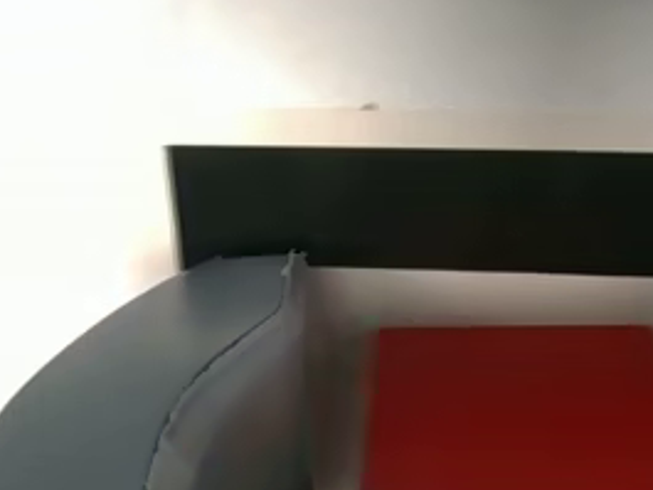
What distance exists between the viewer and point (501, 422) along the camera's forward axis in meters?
0.12

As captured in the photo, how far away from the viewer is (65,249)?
0.474 ft

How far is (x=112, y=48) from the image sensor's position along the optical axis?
13.0cm

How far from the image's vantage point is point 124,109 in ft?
0.44

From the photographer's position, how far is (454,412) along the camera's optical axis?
123 millimetres

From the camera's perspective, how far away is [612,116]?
0.418ft

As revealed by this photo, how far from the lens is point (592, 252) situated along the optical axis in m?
0.14

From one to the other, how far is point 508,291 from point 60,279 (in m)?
0.07

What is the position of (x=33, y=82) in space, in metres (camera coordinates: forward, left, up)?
(0.133, 0.040, 0.022)

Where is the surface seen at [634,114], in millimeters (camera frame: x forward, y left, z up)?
(127, -39, 16)

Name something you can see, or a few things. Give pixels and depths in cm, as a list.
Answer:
- small matte red wooden-looking cube [533, 478]: 11.1 cm

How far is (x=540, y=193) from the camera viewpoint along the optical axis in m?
0.13

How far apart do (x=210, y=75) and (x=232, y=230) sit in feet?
0.07

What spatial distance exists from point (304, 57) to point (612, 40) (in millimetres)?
38

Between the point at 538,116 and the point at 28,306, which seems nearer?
the point at 538,116
